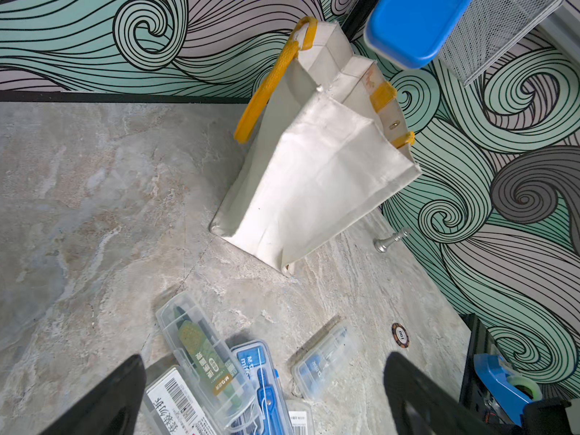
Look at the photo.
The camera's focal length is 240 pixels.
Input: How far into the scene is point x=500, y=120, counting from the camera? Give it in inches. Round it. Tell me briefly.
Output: The z-distance from the camera to point x=500, y=120 is 22 inches.
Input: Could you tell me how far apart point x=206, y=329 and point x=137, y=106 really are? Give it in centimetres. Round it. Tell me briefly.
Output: Straight-line distance, point x=206, y=329 to point x=137, y=106: 35 centimetres.
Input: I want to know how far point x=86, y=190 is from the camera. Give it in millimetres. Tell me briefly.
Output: Point x=86, y=190 sits 275 millimetres from the camera.
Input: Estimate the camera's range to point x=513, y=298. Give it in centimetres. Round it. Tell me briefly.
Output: Looking through the camera, point x=513, y=298 is about 64 centimetres away.
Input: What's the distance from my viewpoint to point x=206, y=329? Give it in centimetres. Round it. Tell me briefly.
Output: From the viewpoint of this photo, point x=206, y=329 is 26 centimetres away.
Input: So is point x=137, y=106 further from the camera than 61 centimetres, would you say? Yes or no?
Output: no
